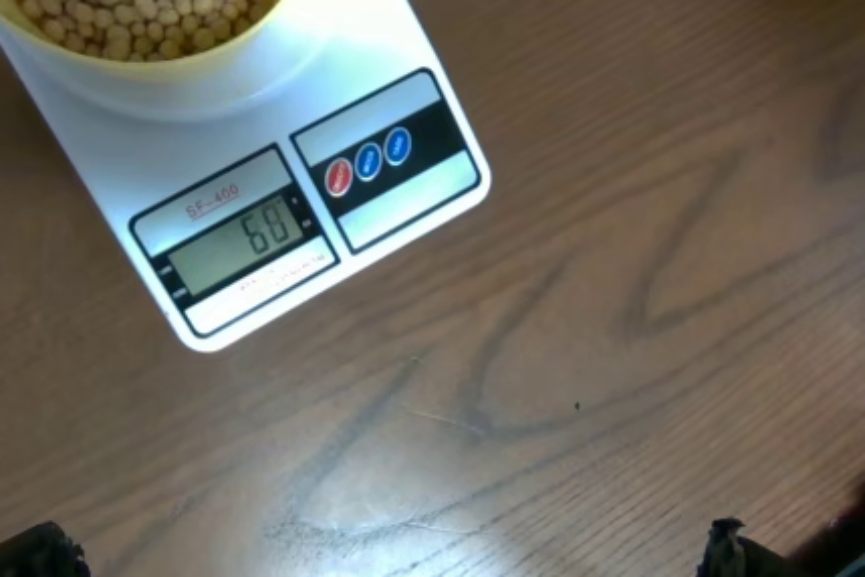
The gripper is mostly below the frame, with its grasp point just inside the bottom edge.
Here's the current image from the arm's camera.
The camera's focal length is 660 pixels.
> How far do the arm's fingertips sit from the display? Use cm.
It measures 20.0 centimeters.
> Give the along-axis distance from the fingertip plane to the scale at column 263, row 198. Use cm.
Something like 19.5 centimeters.
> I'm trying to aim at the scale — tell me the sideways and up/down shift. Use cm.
5.4 centimeters to the left and 0.7 centimeters up to line up with the scale.
